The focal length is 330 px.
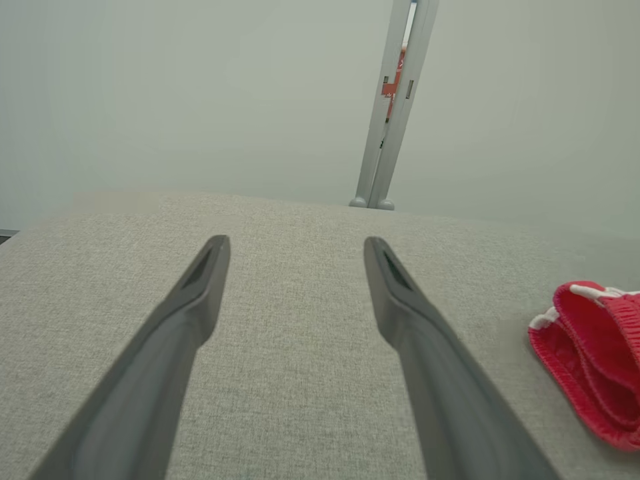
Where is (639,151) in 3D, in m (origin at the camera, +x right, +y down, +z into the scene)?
(0.695, -0.193, 0.738)

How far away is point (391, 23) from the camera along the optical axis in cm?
58.1

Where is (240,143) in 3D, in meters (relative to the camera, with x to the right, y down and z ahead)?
(-0.171, -0.207, 0.676)

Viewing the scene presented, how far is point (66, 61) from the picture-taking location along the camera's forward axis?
0.557 meters

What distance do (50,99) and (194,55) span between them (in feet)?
1.058

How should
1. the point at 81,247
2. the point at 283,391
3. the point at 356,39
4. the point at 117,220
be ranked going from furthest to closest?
the point at 356,39 → the point at 117,220 → the point at 81,247 → the point at 283,391

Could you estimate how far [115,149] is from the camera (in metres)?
0.658

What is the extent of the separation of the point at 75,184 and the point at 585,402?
2.980 ft

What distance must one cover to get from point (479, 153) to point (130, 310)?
72.7 centimetres

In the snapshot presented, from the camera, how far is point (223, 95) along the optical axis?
2.041 feet

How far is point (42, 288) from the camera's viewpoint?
0.243m

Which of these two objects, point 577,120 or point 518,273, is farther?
point 577,120

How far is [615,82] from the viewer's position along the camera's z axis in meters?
0.655

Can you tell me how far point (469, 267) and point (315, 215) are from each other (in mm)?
174

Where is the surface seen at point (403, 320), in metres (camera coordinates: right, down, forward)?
(0.020, 0.019, 0.080)

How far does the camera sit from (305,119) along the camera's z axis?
2.166ft

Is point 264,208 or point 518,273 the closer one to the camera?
point 518,273

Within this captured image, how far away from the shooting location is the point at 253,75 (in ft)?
1.992

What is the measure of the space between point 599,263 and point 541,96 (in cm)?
43.4

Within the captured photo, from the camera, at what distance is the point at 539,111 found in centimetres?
68.0

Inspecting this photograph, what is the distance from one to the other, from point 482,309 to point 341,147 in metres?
0.495

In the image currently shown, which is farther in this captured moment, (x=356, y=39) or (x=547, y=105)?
(x=547, y=105)

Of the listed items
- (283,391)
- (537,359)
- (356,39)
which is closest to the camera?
(283,391)
